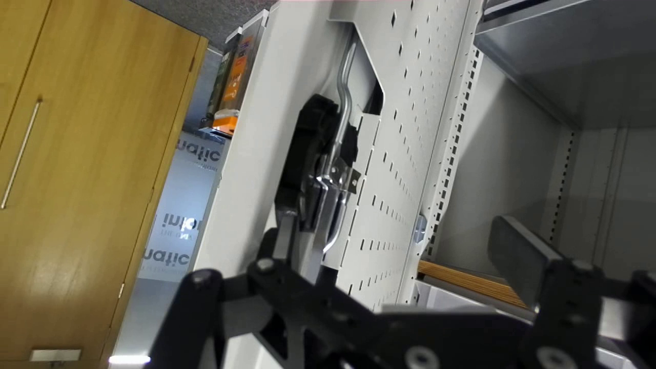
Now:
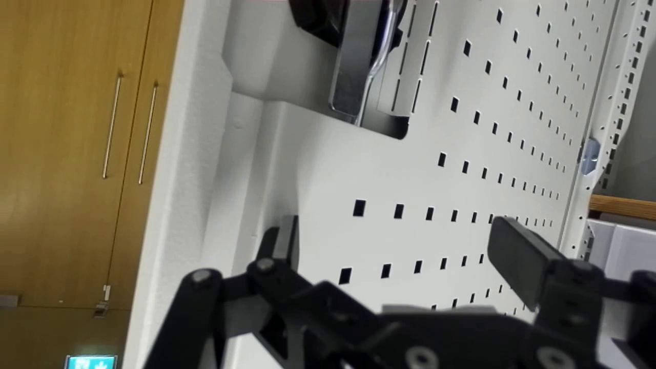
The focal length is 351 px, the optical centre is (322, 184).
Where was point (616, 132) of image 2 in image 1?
[438, 211]
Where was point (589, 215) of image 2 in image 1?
[417, 276]
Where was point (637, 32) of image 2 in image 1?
[453, 139]
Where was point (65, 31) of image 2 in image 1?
out of view
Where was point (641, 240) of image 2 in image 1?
[445, 299]
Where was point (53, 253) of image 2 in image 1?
out of view
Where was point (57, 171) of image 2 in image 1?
out of view
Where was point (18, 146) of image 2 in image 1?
out of view
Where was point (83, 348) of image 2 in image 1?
out of view
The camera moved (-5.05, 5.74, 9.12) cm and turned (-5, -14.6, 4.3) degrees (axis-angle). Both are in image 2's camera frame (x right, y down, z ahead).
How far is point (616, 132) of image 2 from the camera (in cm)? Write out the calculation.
Match in image 1: (438, 211)
Lens distortion: small
Corrected for the turn = (438, 211) rotated by (5, 14.6, -4.3) degrees = (549, 168)
Disparity in x = 549 - 616 = -67 px
Pixels from centre = 549 - 322 = 227 px
Depth = (focal length * move right - pixels from centre * move ahead) / disparity = (351 * (-5.05) - 227 * 9.12) / (-67) = (-1772.55 - 2070.24) / (-67) = -3842.79 / (-67) = 57.4 cm
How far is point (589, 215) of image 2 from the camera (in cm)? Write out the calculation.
Match in image 1: (417, 276)
Lens distortion: small
Corrected for the turn = (417, 276) rotated by (5, 14.6, -4.3) degrees = (526, 241)
Disparity in x = 526 - 589 = -63 px
Pixels from centre = 526 - 322 = 204 px
Depth = (focal length * move right - pixels from centre * move ahead) / disparity = (351 * (-5.05) - 204 * 9.12) / (-63) = (-1772.55 - 1860.48) / (-63) = -3633.03 / (-63) = 57.7 cm
